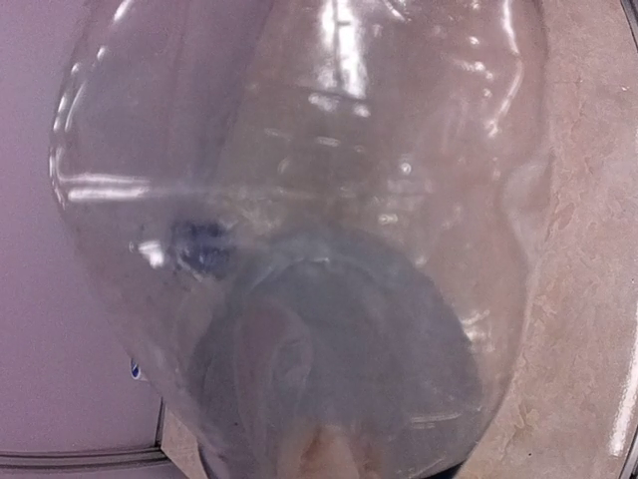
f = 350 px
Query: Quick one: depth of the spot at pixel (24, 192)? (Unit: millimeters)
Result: 414 mm
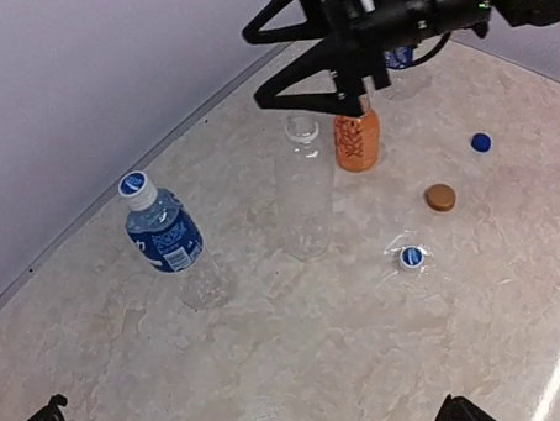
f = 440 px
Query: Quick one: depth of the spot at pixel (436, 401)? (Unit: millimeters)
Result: 418 mm
